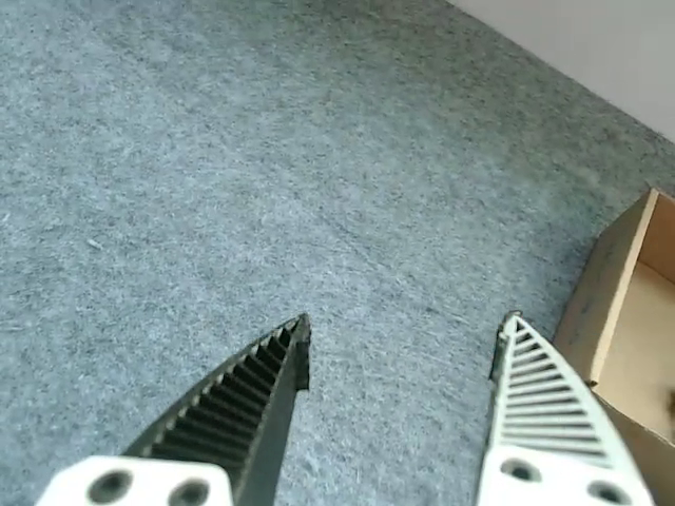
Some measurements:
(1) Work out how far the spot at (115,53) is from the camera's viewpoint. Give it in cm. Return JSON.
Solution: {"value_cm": 32.8}
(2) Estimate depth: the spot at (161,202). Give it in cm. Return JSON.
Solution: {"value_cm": 27.0}
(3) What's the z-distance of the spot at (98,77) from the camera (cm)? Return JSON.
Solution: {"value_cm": 31.2}
